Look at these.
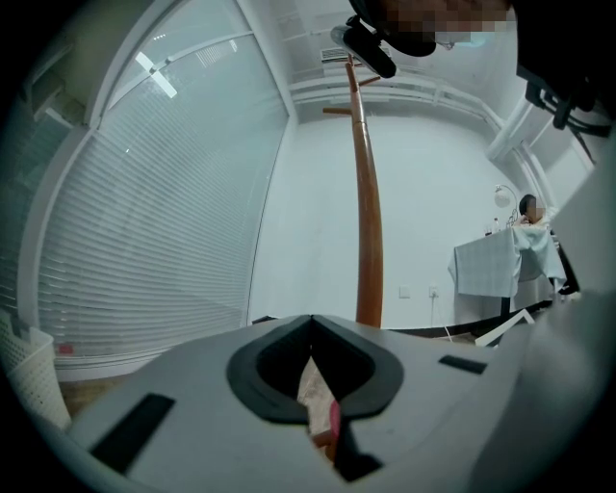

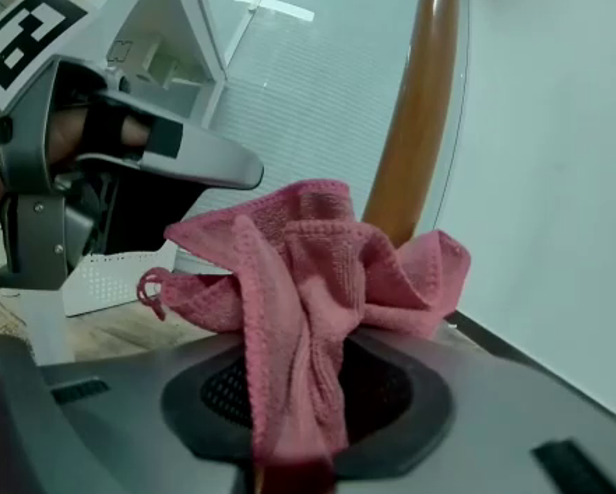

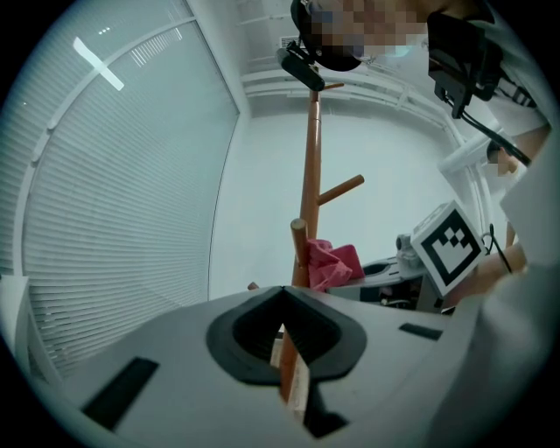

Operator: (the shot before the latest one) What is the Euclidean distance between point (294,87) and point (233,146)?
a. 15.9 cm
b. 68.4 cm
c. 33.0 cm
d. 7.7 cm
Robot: b
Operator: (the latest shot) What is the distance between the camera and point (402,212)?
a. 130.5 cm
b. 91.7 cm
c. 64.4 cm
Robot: b
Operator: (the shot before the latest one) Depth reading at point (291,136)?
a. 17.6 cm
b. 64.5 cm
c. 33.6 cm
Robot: b
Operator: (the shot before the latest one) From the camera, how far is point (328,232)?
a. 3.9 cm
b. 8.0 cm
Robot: b
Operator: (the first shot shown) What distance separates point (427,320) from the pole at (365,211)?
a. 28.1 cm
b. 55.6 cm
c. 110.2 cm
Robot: c
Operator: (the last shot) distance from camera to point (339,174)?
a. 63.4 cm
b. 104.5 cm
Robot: b
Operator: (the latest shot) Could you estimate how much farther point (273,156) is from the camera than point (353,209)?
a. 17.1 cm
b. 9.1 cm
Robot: a
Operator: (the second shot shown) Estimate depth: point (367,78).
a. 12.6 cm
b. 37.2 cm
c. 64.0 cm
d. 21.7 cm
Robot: c
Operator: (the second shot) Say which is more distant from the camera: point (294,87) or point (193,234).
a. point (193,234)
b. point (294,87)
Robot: b
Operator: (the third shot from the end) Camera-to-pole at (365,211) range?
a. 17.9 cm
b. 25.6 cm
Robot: a
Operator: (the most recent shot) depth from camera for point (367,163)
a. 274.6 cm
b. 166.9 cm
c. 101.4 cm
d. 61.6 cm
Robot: c
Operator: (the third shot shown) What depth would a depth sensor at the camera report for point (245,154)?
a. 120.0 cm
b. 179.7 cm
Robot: a
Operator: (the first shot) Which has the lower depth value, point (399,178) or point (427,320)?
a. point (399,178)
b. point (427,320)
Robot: b
